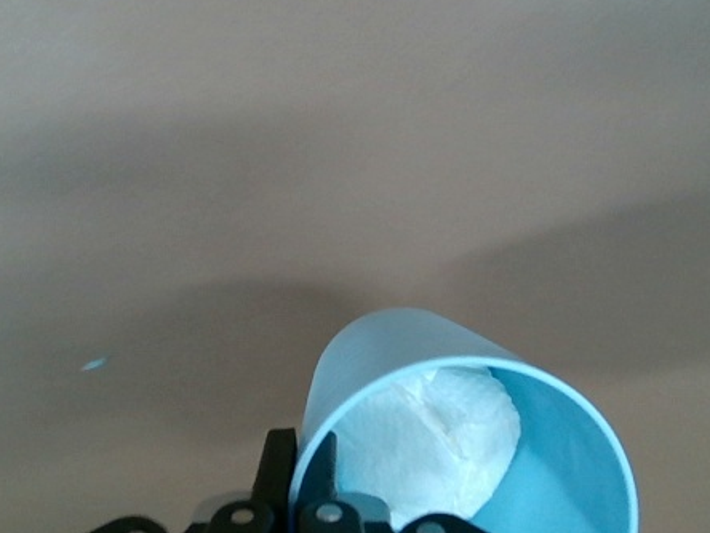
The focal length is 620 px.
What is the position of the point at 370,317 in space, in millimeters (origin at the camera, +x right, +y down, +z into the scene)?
(6, 19, 233)

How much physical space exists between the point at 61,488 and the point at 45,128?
0.574ft

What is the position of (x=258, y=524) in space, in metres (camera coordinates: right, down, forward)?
(-0.018, 0.047, 0.116)

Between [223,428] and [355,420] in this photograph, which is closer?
[355,420]

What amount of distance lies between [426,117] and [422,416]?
0.112 metres

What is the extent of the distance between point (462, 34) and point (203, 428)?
0.666 ft

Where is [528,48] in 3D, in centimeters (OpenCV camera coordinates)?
(6.4, -8.0, 22.4)

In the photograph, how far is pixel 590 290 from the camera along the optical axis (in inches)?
10.21

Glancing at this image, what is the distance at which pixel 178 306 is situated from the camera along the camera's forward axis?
10.39 inches

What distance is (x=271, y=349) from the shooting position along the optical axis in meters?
0.271

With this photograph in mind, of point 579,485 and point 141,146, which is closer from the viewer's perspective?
point 579,485

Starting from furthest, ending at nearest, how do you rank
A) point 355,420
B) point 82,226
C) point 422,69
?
point 82,226
point 422,69
point 355,420

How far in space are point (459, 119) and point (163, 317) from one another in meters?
0.148

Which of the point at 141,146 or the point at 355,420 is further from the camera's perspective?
the point at 141,146

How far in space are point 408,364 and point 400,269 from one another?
11.3cm

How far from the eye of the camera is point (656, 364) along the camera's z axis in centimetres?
27.2

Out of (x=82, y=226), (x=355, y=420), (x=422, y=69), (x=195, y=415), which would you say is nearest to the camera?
(x=355, y=420)

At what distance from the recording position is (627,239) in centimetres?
25.1

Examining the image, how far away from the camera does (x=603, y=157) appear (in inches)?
9.40

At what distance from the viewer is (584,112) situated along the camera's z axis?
233 millimetres

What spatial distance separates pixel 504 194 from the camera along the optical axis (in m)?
0.245

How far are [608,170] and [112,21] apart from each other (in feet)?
0.645

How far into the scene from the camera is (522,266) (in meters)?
0.256
